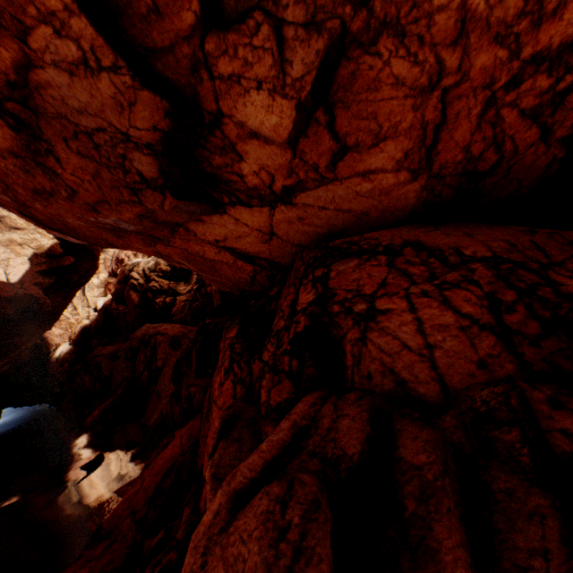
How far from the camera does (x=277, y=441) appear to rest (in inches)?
136

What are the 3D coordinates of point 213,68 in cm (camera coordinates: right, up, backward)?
(-130, 388, -511)

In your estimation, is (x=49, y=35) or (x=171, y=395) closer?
(x=49, y=35)

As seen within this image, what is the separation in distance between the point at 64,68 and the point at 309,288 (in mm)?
6170

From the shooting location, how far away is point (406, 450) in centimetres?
309

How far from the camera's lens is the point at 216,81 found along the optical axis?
5.29 m

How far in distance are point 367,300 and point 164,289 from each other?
3920 centimetres

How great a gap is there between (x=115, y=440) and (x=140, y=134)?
24050 millimetres

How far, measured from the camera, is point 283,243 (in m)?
9.29

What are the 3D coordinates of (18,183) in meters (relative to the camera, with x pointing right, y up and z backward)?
(-7.55, 2.88, -8.06)

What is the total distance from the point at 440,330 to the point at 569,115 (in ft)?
14.9

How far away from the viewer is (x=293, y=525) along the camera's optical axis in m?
2.24

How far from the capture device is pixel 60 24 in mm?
4723

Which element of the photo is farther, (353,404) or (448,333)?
(448,333)

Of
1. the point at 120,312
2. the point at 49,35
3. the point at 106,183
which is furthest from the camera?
the point at 120,312

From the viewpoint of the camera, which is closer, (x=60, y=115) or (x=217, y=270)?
(x=60, y=115)

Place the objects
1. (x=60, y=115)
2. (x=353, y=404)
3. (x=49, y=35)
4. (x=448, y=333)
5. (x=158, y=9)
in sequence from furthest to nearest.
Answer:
(x=60, y=115) → (x=49, y=35) → (x=158, y=9) → (x=448, y=333) → (x=353, y=404)

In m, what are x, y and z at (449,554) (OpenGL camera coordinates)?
(1.28, -2.10, -2.25)

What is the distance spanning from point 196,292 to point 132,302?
29.9ft

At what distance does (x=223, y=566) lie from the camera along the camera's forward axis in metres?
2.35

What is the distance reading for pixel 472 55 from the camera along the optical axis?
4.43 meters

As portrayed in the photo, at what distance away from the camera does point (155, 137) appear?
6.15 metres

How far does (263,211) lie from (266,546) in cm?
726
